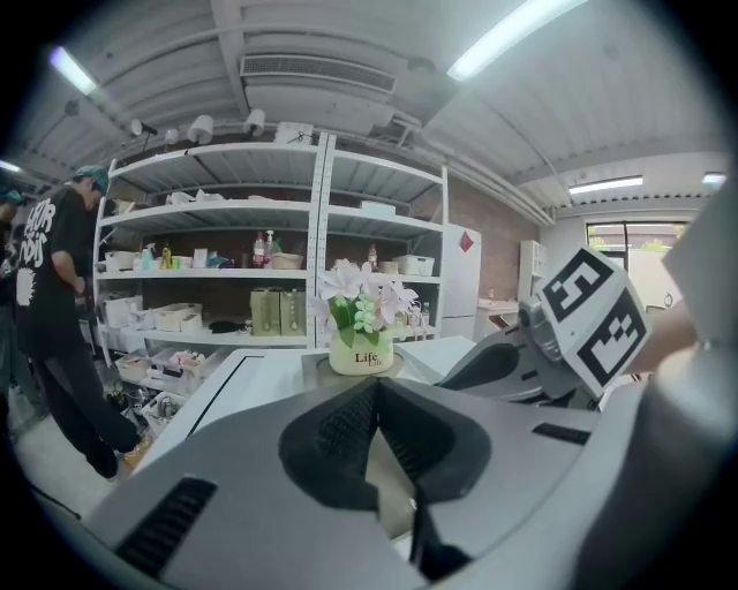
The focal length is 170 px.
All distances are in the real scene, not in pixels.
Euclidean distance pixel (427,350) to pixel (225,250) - 1.9 m
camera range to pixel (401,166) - 1.1 m
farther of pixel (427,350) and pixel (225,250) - pixel (225,250)
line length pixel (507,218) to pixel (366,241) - 2.8 m
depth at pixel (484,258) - 2.4 m
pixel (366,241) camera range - 1.8 m
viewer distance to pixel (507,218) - 2.6 m
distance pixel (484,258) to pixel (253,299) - 3.0 m
